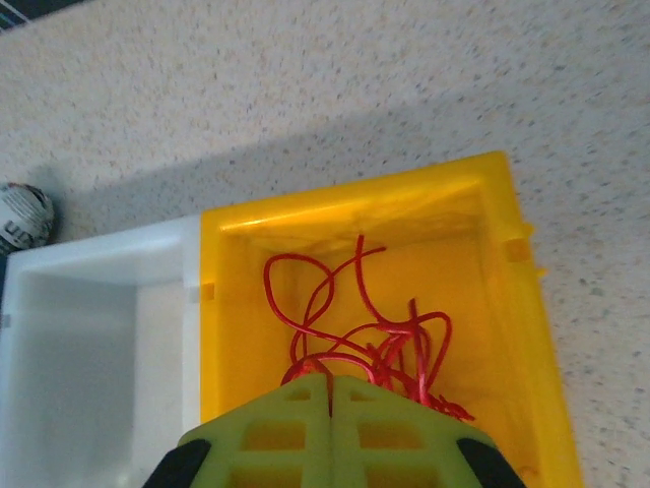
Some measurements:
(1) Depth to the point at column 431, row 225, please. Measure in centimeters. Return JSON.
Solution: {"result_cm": 17.4}
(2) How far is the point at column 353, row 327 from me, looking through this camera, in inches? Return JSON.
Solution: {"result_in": 8.3}
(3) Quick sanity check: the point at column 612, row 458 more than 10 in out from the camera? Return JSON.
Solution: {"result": false}
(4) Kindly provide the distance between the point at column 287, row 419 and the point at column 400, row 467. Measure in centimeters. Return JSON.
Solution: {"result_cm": 2.2}
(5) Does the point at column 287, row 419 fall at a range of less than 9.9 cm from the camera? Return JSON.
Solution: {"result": true}
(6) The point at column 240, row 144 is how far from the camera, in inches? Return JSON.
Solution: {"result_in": 10.5}
